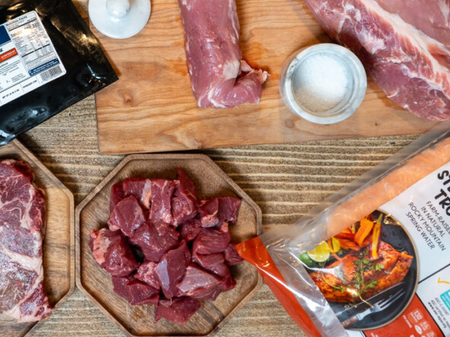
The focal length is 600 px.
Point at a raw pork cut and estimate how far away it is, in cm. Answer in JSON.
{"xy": [382, 1], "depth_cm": 57.9}
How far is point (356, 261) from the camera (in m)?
0.600
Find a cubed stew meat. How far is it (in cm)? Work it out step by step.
Location: (167, 246)
Endpoints: (110, 196), (225, 291)
Size in the image = sqrt((225 - 110)^2 + (291 - 196)^2) = 149 px
Actual size: about 15.6 cm
Distance = focal length * actual size / size in the image = 600 * 15.6 / 149 = 62.8 cm
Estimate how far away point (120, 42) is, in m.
0.622
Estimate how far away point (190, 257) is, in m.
0.633
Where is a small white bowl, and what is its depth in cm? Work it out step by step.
Location: (322, 83)
Endpoints: (279, 86), (366, 81)
Size in the image = sqrt((366 - 279)^2 + (86 - 81)^2) = 87 px
Actual size: about 8.5 cm
Distance = focal length * actual size / size in the image = 600 * 8.5 / 87 = 58.6 cm
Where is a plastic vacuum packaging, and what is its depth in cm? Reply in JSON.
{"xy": [7, 74], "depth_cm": 62.2}
